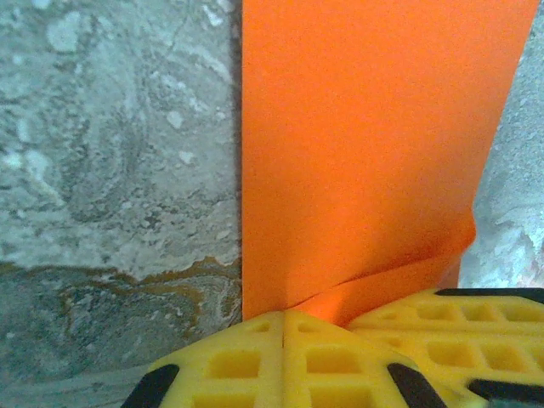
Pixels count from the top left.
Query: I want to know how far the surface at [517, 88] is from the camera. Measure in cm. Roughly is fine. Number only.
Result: 11
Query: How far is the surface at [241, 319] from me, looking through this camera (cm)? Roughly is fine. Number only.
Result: 8
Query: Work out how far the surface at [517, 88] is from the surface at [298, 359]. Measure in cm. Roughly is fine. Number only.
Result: 11
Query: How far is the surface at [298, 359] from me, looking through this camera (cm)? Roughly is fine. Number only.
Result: 6
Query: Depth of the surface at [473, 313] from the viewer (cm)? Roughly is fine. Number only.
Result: 10
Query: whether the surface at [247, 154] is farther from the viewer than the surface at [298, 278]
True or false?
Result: False.
